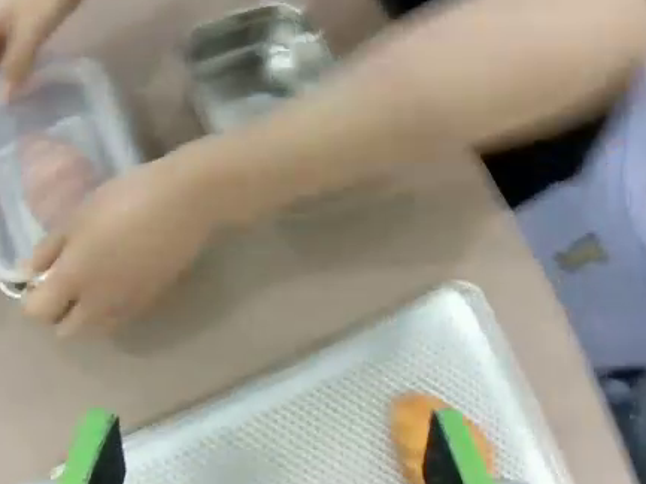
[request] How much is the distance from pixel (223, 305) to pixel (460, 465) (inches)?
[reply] Roughly 14.2 in in a straight line.
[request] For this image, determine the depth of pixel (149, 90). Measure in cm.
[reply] 50.6 cm or so.
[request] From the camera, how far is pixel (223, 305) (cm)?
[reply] About 45.0 cm from the camera.
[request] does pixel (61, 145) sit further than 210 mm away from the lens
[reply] yes
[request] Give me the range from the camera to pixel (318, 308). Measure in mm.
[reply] That's 464 mm.
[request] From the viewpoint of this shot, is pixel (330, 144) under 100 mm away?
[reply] no
